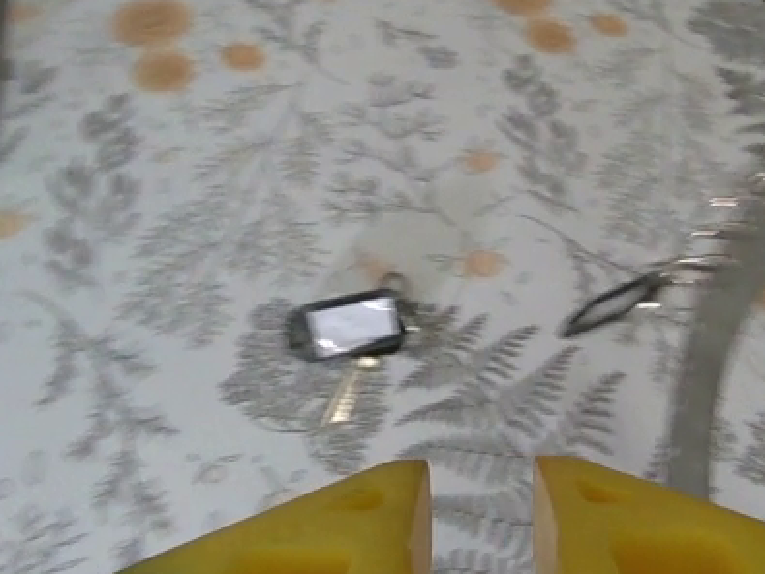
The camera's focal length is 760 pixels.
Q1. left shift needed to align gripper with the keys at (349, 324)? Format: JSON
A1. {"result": true}

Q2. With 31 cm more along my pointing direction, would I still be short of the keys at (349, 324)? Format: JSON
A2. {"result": false}

